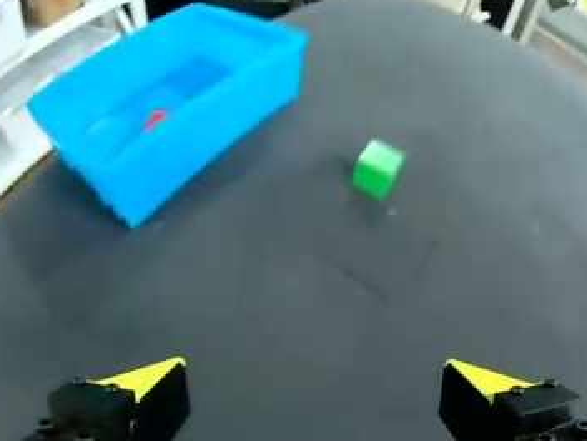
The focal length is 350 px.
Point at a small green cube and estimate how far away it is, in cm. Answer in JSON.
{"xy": [378, 165], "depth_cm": 26.8}
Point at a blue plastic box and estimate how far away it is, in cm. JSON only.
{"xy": [208, 70], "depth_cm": 36.5}
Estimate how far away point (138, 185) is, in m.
0.228
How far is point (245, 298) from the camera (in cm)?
22.7
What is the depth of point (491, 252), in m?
0.270
